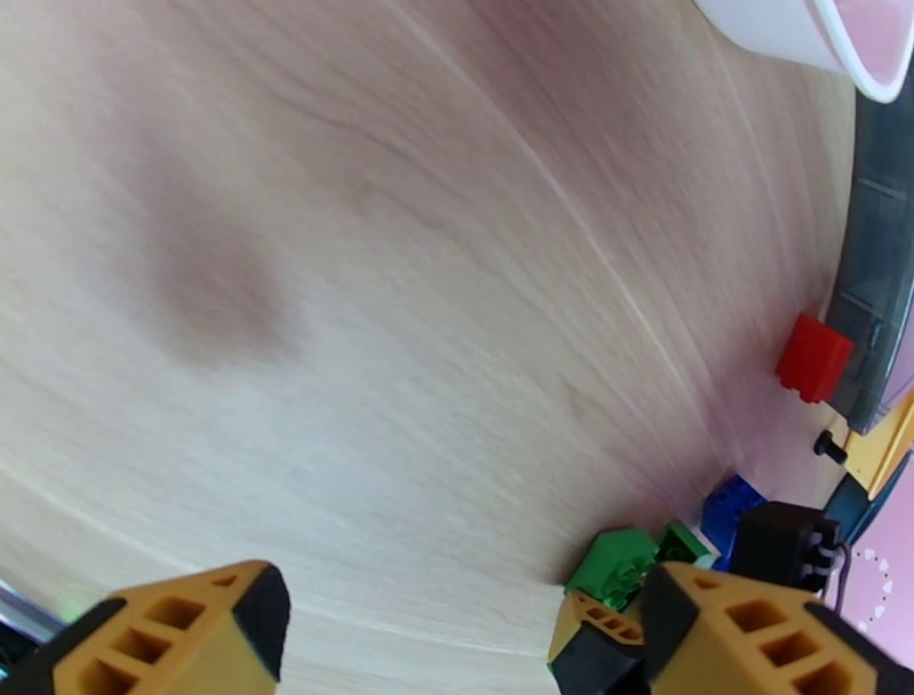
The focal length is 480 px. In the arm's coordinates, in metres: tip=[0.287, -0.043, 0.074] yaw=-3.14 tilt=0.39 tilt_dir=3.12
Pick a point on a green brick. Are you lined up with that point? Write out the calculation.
Green brick: at (610, 573)
Going straight down, the gripper lands at: (381, 416)
Error right in the picture ≈ 0.100 m
Error up in the picture ≈ -0.109 m
Picture right, in the arm's axes = (cos(yaw), sin(yaw)) = (cos(-3.14), sin(-3.14)) = (-1.000, -0.002)
Picture up, in the arm's axes = (-sin(yaw), cos(yaw)) = (0.002, -1.000)
Move = error right · picture right + error up · picture up = 0.100 · (-1.000, -0.002) + (-0.109) · (0.002, -1.000) = (-0.100, 0.109) m
New position = tip + move = (0.287, -0.043) + (-0.100, 0.109) = (0.187, 0.066) m
Length of the move = √((-0.100)² + 0.109²) = 0.148 m
Lined up (within 0.02 m)? 0.148 ≥ 0.02, so no
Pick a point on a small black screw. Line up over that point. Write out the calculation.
Small black screw: at (823, 445)
Going straight down, the gripper lands at: (381, 416)
Error right in the picture ≈ 0.359 m
Error up in the picture ≈ -0.126 m
Picture right, in the arm's axes = (cos(yaw), sin(yaw)) = (cos(-3.14), sin(-3.14)) = (-1.000, -0.002)
Picture up, in the arm's axes = (-sin(yaw), cos(yaw)) = (0.002, -1.000)
Move = error right · picture right + error up · picture up = 0.359 · (-1.000, -0.002) + (-0.126) · (0.002, -1.000) = (-0.359, 0.125) m
New position = tip + move = (0.287, -0.043) + (-0.359, 0.125) = (-0.072, 0.082) m
Length of the move = √((-0.359)² + 0.125²) = 0.380 m
Already lined up (within 0.02 m)? 0.380 ≥ 0.02, so no
